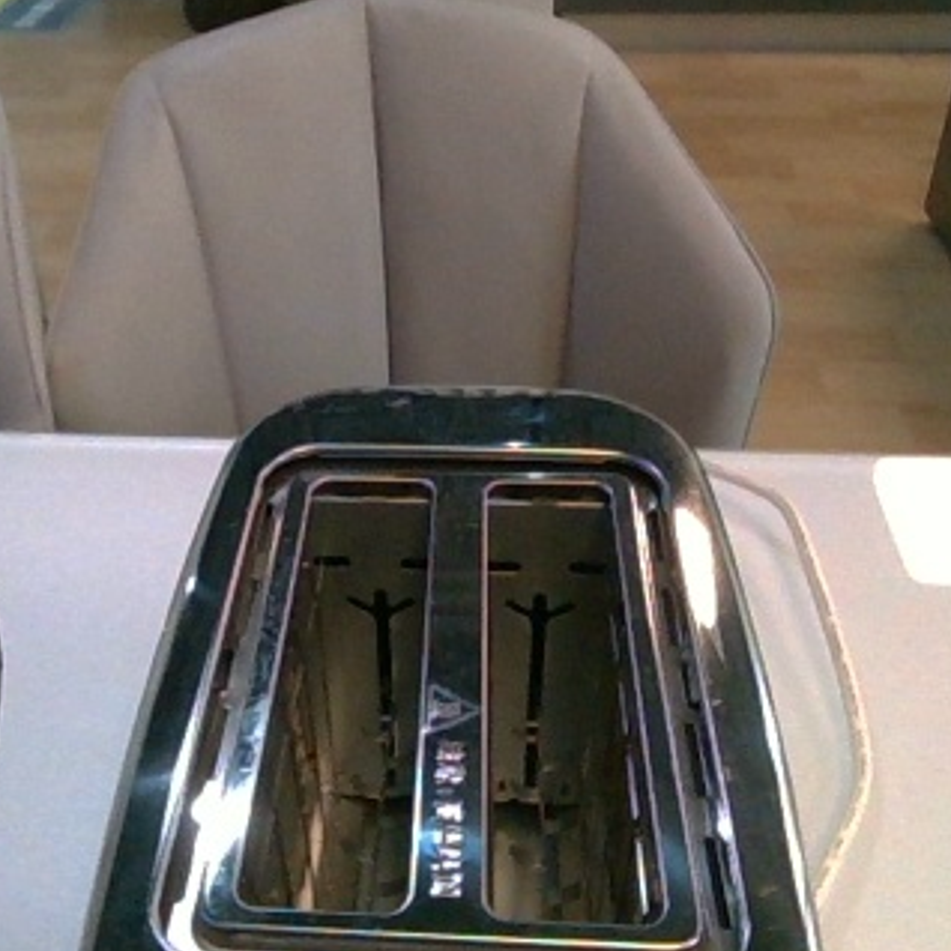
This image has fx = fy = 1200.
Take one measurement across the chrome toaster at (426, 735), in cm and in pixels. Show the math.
Physical size ≈ 15.2 cm
Endpoints: (136, 735), (776, 735)
Apparent size = 776 - 136 = 640 px
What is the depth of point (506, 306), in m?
0.894
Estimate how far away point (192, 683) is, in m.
0.300
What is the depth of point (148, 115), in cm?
81.7
